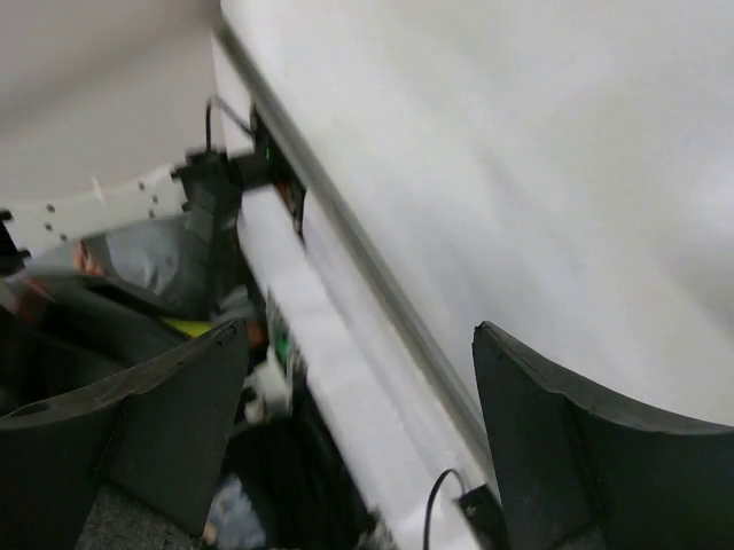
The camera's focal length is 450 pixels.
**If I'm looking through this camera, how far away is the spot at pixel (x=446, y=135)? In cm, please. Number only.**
31.3

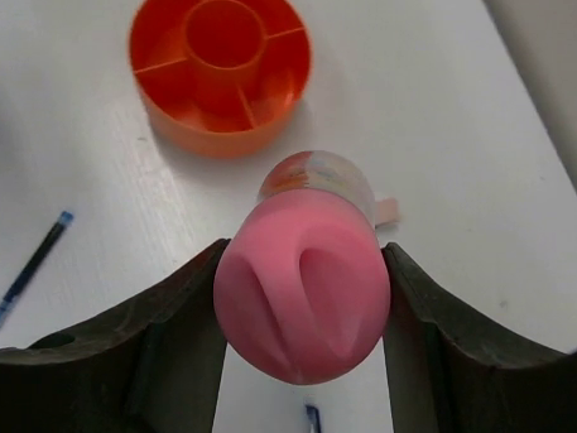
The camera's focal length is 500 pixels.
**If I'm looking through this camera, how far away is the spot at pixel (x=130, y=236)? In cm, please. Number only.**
45.7

